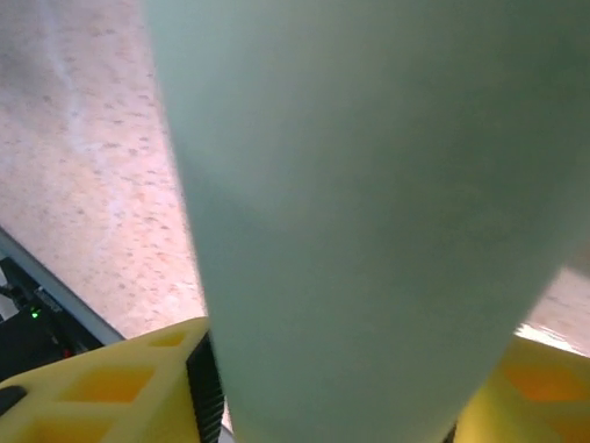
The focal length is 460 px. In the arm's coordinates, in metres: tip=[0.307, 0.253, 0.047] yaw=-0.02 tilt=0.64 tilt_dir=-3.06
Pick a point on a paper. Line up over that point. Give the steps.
Paper: pixel (386, 177)
Spot straight below the gripper: (324, 338)
Error right in the image ≈ 0.017 m
Error up in the image ≈ 0.050 m
Image right, in the arm's axes = (cos(yaw), sin(yaw)) = (cos(-0.02), sin(-0.02)) = (1.000, -0.020)
Image up, in the arm's axes = (-sin(yaw), cos(yaw)) = (0.020, 1.000)
Move = error right · image right + error up · image up = 0.017 · (1.000, -0.020) + 0.050 · (0.020, 1.000) = (0.018, 0.050) m
Target = tip + move = (0.307, 0.253) + (0.018, 0.050) = (0.325, 0.303) m
Distance to move = √(0.018² + 0.050²) = 0.053 m
Lined up before the move (within 0.02 m)? 0.053 ≥ 0.02, so no
